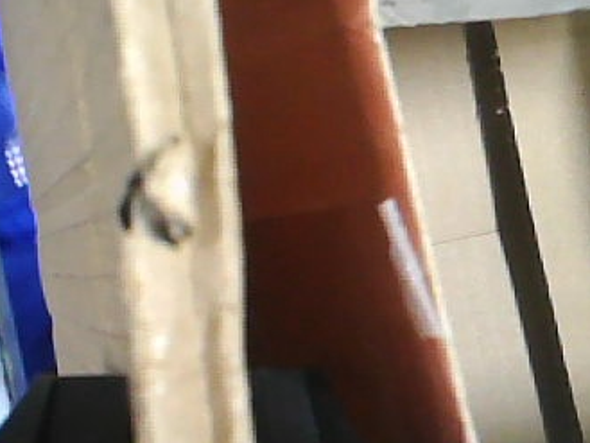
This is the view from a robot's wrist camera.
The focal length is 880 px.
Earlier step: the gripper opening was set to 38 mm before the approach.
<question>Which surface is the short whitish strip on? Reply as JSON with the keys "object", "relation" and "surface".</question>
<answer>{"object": "short whitish strip", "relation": "on", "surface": "reddish-brown surface"}</answer>
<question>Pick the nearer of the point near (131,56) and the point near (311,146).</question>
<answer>The point near (131,56)</answer>
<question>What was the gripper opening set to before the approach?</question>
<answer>38 mm</answer>
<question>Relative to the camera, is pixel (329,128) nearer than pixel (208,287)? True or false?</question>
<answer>False</answer>
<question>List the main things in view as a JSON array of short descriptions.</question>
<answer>["worn tan edge with a dark-rimmed mark", "reddish-brown surface", "short whitish strip", "pale tan panels", "dark stripe", "bright blue item", "black shapes at the bottom"]</answer>
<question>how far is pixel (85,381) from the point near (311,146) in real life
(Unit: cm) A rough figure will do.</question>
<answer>5 centimeters</answer>
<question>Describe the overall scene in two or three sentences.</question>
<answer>This is a blurry close-up dominated by a worn tan edge with a dark-rimmed damaged spot, beside a reddish-brown surface. Pale tan panels with a dark stripe between them are on the right, and something bright blue shows at the left edge. Black shapes are visible along the bottom.</answer>
